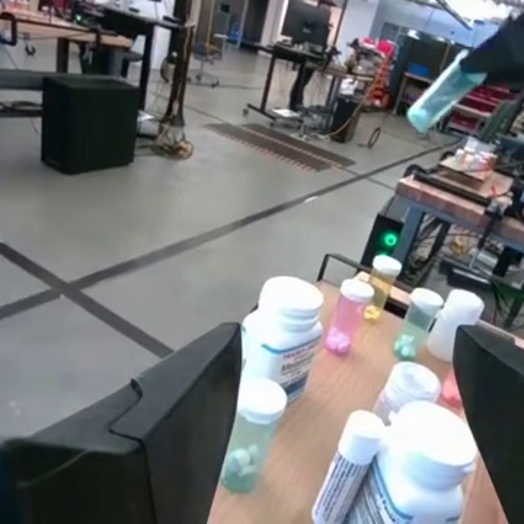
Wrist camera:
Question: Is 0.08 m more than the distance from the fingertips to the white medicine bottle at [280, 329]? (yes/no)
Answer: No

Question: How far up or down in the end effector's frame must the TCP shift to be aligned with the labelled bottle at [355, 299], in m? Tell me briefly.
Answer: Go 0.100 m down.

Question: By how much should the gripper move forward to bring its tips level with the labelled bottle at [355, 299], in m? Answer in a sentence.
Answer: Measured along the approach axis, the fingertips are short of the labelled bottle at [355, 299] by 0.254 m.

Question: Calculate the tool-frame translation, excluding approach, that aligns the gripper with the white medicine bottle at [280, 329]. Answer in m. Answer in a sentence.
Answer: Move the gripper 0.032 m to the left and 0.082 m down.

